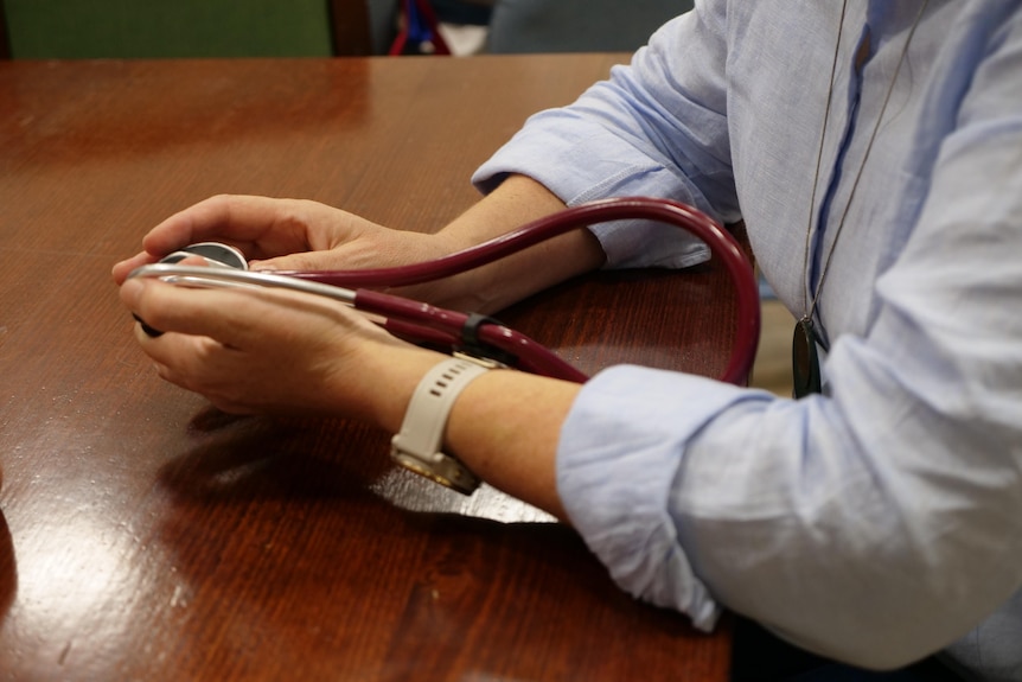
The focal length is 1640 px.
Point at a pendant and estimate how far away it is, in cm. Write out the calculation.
Position in the image: (804, 359)
Edges: (803, 318), (806, 395)
Span in the image = sqrt((806 - 803)^2 + (395 - 318)^2) = 77 px
Physical span ≈ 4.8 cm
Distance from the camera = focal length * physical span / span in the image = 1640 * 4.8 / 77 = 102.2 cm
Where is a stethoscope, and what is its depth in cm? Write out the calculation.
Position in the image: (479, 254)
Edges: (133, 273), (754, 287)
Span in the image = sqrt((754 - 133)^2 + (287 - 273)^2) = 621 px
Physical span ≈ 34.7 cm
Distance from the camera = focal length * physical span / span in the image = 1640 * 34.7 / 621 = 91.6 cm
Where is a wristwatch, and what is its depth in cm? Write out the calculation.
Position in the image: (434, 424)
Edges: (426, 477), (451, 357)
Span in the image = sqrt((451 - 426)^2 + (477 - 357)^2) = 123 px
Physical span ≈ 6.5 cm
Distance from the camera = focal length * physical span / span in the image = 1640 * 6.5 / 123 = 86.7 cm
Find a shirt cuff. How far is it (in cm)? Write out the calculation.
Position in the image: (638, 479)
Edges: (626, 365), (650, 600)
Span in the image = sqrt((650 - 626)^2 + (600 - 365)^2) = 236 px
Physical span ≈ 11.8 cm
Distance from the camera = focal length * physical span / span in the image = 1640 * 11.8 / 236 = 82.0 cm
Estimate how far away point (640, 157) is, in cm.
114.2
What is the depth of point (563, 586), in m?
0.841
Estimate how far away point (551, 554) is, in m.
0.860
